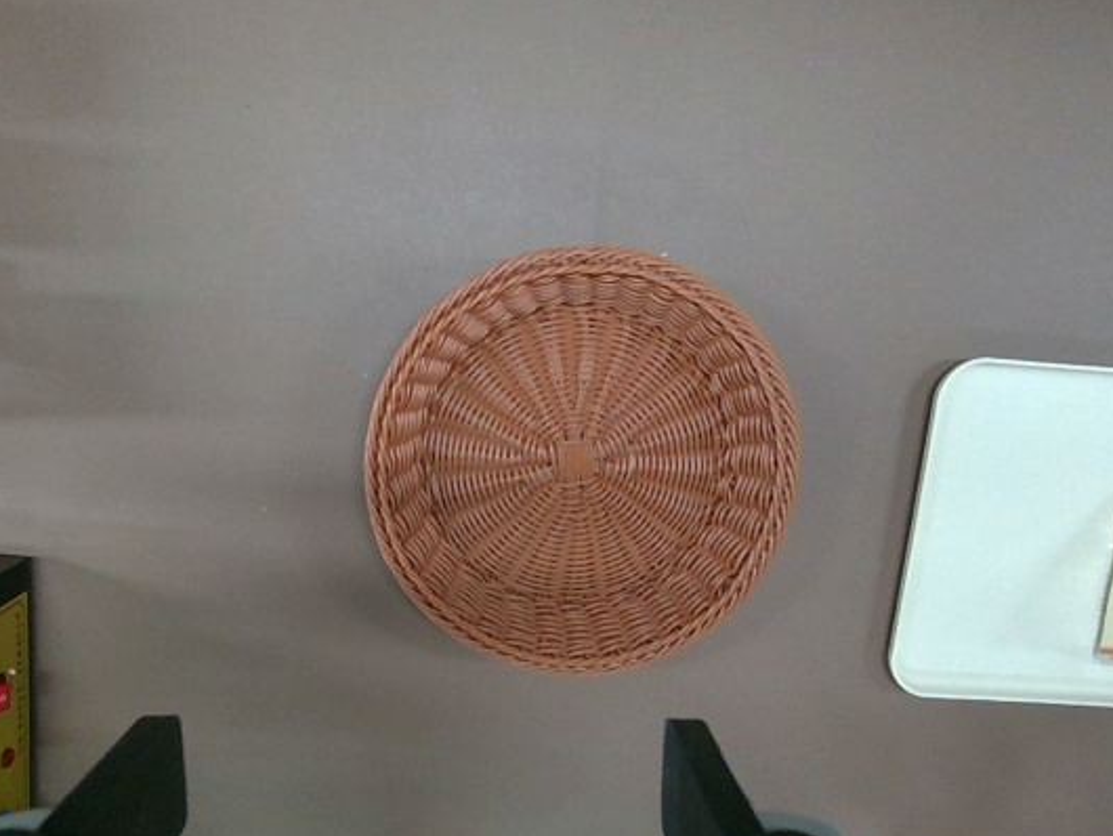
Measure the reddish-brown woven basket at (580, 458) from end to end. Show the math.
True span ≈ 29.1 cm
Edge pixels: (366, 460), (799, 460)
Apparent span = 799 - 366 = 433 px
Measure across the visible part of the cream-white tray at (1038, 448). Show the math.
True span ≈ 26.8 cm
Edge pixels: (1021, 700), (1039, 364)
Apparent span = sqrt((1039 - 1021)^2 + (700 - 364)^2) = 336 px
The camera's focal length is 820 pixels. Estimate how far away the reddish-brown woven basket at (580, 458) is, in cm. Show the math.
Depth = focal length * true span / apparent span = 820 * 29.1 / 433 = 55.1 cm
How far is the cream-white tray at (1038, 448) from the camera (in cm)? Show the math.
Depth = focal length * true span / apparent span = 820 * 26.8 / 336 = 65.4 cm
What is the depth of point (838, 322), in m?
0.590
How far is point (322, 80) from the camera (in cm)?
55.0
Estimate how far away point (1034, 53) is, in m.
0.559
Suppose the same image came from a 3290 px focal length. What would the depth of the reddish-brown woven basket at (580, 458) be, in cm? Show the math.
Depth = focal length * true span / apparent span = 3290 * 29.1 / 433 = 221.1 cm
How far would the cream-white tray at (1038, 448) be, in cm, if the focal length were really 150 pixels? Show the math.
Depth = focal length * true span / apparent span = 150 * 26.8 / 336 = 12.0 cm
